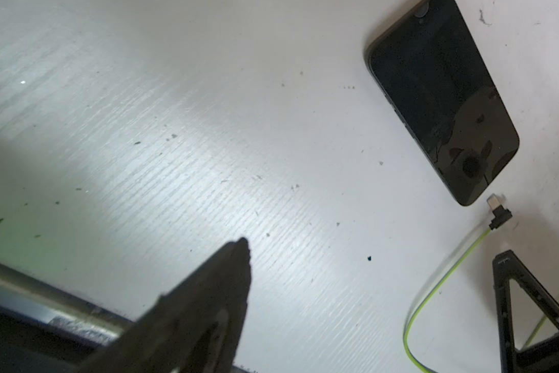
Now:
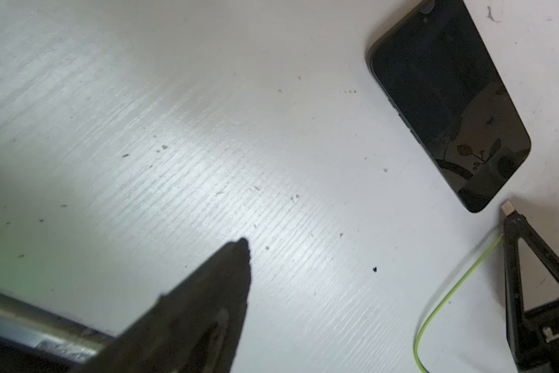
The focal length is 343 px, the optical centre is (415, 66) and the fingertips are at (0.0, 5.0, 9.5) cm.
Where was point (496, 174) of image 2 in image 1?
[485, 172]
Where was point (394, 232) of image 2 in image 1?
[388, 223]
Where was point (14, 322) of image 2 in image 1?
[28, 299]
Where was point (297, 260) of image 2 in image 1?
[296, 248]
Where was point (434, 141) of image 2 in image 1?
[427, 137]
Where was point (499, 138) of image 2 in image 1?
[489, 136]
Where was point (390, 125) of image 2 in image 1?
[386, 121]
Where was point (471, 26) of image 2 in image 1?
[463, 29]
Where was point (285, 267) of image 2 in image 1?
[284, 253]
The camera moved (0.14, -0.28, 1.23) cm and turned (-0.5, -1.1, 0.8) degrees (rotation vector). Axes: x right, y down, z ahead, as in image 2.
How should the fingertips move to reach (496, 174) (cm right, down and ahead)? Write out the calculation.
Same point in image 1: (485, 172)
Lens distortion: small
Corrected for the turn = (485, 172) rotated by (0.5, 1.1, -0.8) degrees = (493, 168)
Shift in y = 168 - 174 = -6 px, too small to triangulate
Depth ~ 25.4 cm
Right of the camera ~ 6.0 cm
Down from the camera ~ 7.5 cm
From the fingertips = (right, down, depth) - fingertips = (6.0, 7.5, 25.4) - (0.0, 5.0, 9.5) = (6.0, 2.5, 15.9) cm
If I closed now, would that point be between the fingertips? no
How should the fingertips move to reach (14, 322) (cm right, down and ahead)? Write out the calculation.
Same point in image 1: (28, 299)
Lens distortion: small
Corrected for the turn = (28, 299) rotated by (0.5, 1.1, -0.8) degrees = (48, 295)
Shift in x = 48 - 14 = 34 px
Pixels from centre = 48 - 415 = -367 px
Depth = (focal length * move right - pixels from centre * move ahead) / shift = (343 * 0.14 - (-367) * 1.23) / 34 = (48.02 - (-451.41)) / 34 = 499.43 / 34 = 14.7 cm
Right of the camera ~ -17.3 cm
Down from the camera ~ 10.3 cm
From the fingertips = (right, down, depth) - fingertips = (-17.3, 10.3, 14.7) - (0.0, 5.0, 9.5) = (-17.3, 5.3, 5.2) cm
If I closed now, would that point be between the fingertips? no
